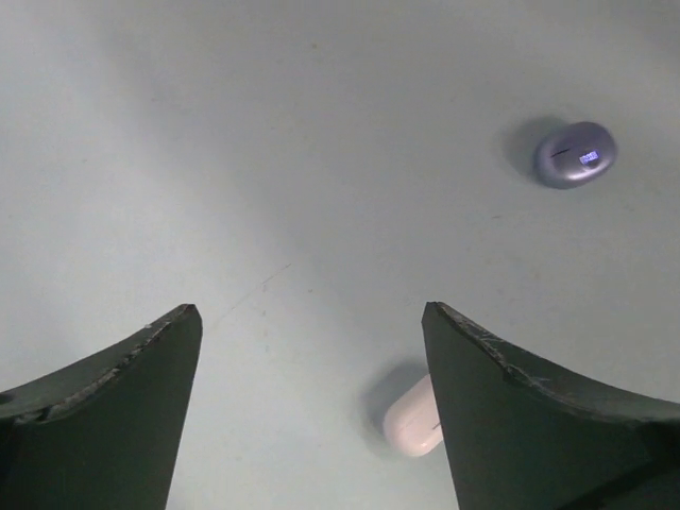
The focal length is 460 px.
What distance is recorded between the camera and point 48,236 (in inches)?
13.66

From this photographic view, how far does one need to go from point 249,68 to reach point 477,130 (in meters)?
0.201

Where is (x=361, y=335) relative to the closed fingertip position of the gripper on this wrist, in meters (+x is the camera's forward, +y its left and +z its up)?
(0.199, -0.026, -0.042)

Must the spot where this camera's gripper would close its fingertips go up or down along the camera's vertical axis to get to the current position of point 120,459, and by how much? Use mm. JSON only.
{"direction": "down", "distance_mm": 22}

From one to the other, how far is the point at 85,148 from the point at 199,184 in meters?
0.100

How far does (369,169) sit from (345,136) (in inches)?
1.36

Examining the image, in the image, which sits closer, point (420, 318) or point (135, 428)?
point (135, 428)

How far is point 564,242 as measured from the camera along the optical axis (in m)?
0.374

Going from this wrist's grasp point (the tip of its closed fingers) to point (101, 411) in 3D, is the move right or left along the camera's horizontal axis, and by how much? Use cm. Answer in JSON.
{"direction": "left", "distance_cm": 3.4}

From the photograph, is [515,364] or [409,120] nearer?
[515,364]

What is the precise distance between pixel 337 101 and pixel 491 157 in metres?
0.137

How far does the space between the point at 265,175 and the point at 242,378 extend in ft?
0.524

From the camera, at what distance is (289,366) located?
1.115ft

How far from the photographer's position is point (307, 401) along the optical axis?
1.100 ft

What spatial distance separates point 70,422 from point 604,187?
41.7 centimetres

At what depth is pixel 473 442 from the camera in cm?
10.6

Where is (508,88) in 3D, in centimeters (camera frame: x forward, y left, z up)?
(39.9, -14.4, 14.3)

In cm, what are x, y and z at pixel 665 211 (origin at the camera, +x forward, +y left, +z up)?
(38.5, -26.6, 3.5)

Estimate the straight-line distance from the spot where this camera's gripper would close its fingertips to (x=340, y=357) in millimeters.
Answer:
203

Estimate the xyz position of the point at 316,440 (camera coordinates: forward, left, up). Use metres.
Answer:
(0.330, 0.018, -0.134)

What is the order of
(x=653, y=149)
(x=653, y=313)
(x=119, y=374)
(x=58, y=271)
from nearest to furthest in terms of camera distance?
(x=119, y=374) → (x=58, y=271) → (x=653, y=313) → (x=653, y=149)

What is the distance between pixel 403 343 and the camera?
13.73 inches

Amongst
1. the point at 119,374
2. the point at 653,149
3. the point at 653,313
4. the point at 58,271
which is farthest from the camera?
the point at 653,149

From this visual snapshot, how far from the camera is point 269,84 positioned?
0.385m

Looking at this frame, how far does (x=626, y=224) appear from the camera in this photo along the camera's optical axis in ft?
1.250

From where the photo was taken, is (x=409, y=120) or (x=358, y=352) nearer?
(x=358, y=352)

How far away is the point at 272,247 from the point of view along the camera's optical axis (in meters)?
0.357
